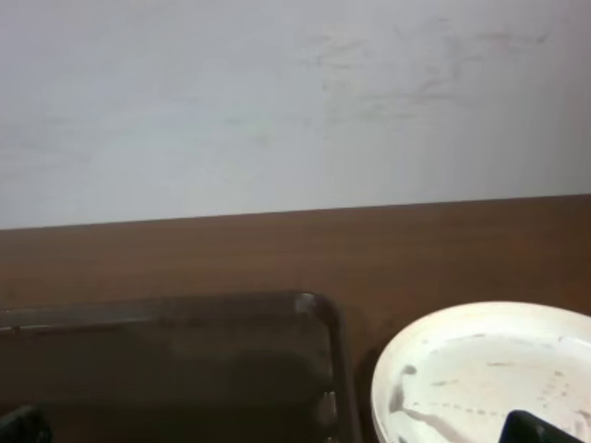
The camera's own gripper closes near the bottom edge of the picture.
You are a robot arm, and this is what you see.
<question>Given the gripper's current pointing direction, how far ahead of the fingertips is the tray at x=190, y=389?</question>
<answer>20.6cm from the fingertips.</answer>
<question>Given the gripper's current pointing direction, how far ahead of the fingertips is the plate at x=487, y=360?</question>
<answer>20.0cm from the fingertips.</answer>
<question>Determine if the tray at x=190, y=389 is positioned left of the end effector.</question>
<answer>yes</answer>
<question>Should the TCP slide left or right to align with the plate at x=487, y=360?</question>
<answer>The answer is right.</answer>
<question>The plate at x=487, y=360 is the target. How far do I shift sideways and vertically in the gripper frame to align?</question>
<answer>You'd move 15.0cm to the right and 13.0cm down.</answer>
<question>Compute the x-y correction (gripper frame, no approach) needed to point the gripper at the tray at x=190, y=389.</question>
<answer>It's 6.1cm to the left and 16.2cm down in the gripper's frame.</answer>
